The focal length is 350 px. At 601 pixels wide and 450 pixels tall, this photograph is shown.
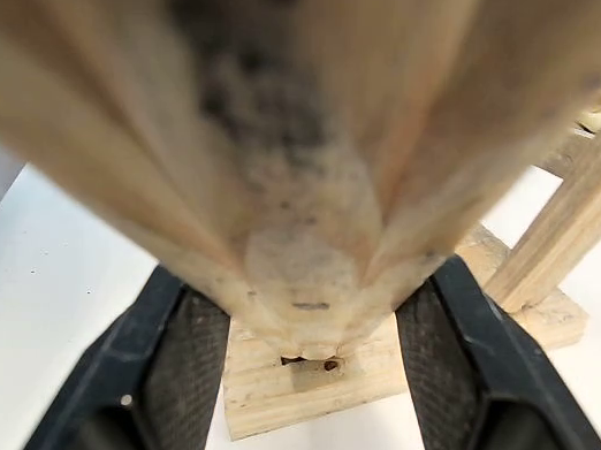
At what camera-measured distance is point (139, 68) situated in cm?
4.1

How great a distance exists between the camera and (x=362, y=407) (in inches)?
7.64

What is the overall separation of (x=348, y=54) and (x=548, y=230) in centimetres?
16.2

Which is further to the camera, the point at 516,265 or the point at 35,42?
the point at 516,265

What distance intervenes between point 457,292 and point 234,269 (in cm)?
4.1

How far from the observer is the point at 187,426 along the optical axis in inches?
2.56

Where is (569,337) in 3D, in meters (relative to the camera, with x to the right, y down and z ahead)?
(0.168, 0.071, 0.214)

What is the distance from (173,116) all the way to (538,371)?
2.69 inches

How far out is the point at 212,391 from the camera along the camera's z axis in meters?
0.075

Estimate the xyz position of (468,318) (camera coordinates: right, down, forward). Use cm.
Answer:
(2.9, 1.6, 6.0)

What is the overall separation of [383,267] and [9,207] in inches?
20.10

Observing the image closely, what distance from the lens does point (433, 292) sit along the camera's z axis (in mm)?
64

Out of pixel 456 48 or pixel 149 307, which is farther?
pixel 149 307

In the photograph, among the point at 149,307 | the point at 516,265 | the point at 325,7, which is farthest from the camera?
the point at 516,265

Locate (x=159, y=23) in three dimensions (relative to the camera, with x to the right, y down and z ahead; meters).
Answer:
(-0.015, -0.021, 0.038)

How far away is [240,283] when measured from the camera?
6.5 cm

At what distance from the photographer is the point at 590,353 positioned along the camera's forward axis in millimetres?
218

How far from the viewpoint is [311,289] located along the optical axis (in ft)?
0.210

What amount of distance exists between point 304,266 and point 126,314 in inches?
1.30

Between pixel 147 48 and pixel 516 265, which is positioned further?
pixel 516 265

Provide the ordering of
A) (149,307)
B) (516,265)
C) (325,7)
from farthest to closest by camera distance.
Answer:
(516,265), (149,307), (325,7)

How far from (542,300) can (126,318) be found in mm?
232

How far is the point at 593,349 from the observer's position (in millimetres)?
221
